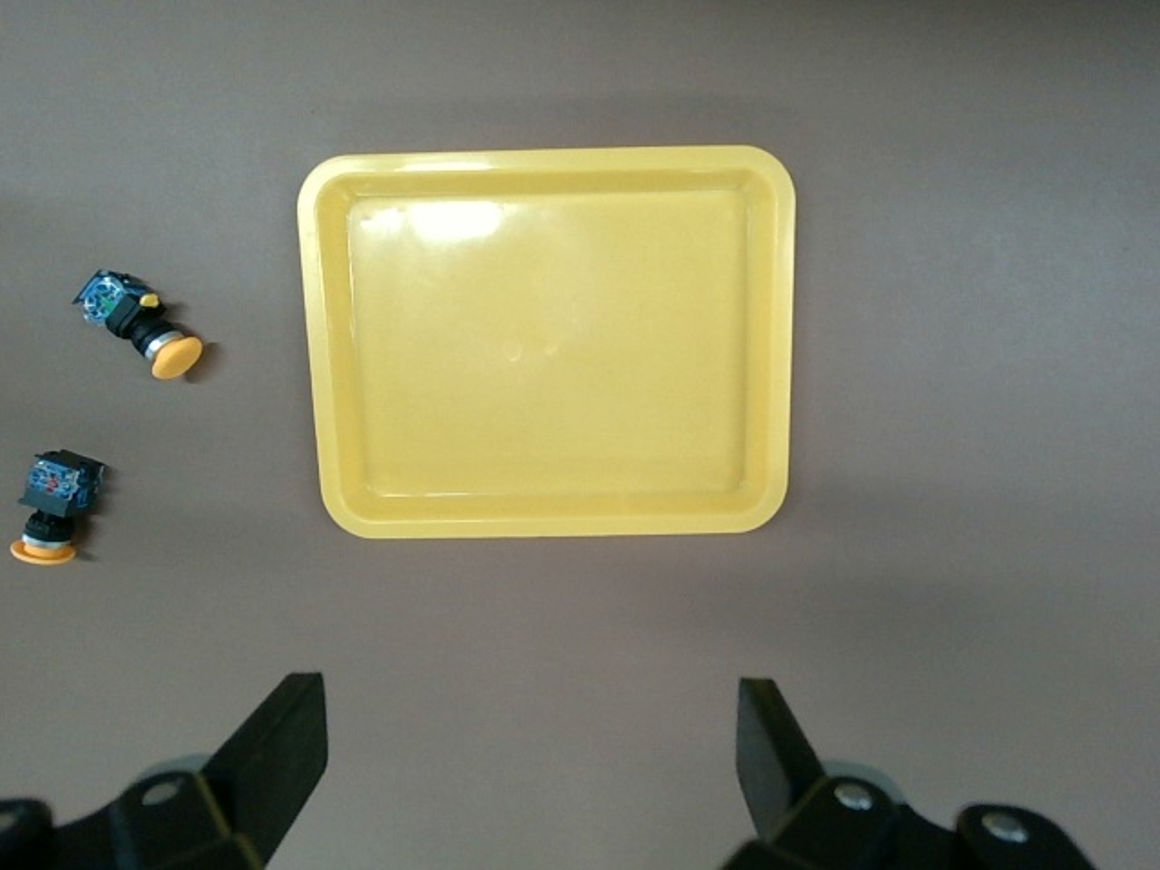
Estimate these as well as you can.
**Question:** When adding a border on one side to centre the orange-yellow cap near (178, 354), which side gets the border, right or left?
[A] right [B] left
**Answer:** [B] left

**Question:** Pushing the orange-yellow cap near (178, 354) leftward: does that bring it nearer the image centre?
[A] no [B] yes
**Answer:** [A] no

